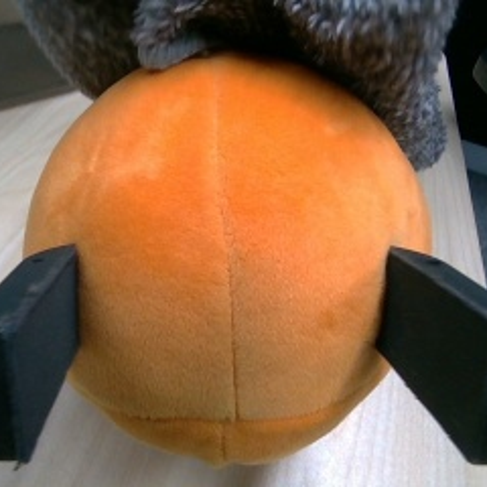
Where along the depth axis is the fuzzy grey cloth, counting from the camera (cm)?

~9.4cm

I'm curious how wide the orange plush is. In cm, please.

~7.5cm

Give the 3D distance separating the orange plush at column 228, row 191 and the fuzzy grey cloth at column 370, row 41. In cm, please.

~5.1cm

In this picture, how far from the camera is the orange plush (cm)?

~7.6cm

